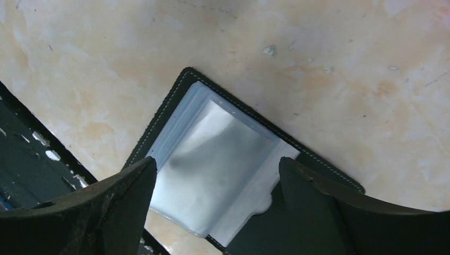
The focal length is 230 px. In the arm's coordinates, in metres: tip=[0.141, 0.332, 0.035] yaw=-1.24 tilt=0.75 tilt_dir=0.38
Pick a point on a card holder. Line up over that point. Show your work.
Card holder: at (228, 144)
Going straight down, the gripper lands at: (220, 155)
Gap right in the image ≈ 0.006 m
Gap up in the image ≈ 0.008 m
Image right, in the arm's axes = (cos(yaw), sin(yaw)) = (cos(-1.24), sin(-1.24)) = (0.325, -0.946)
Image up, in the arm's axes = (-sin(yaw), cos(yaw)) = (0.946, 0.325)
Move = gap right × image right + gap up × image up = 0.006 × (0.325, -0.946) + 0.008 × (0.946, 0.325) = (0.010, -0.003) m
Goal = tip + move = (0.141, 0.332) + (0.010, -0.003) = (0.151, 0.329) m
Distance to move = √(0.010² + (-0.003)²) = 0.010 m
Lined up before the move (within 0.02 m)? 0.010 < 0.02, so yes
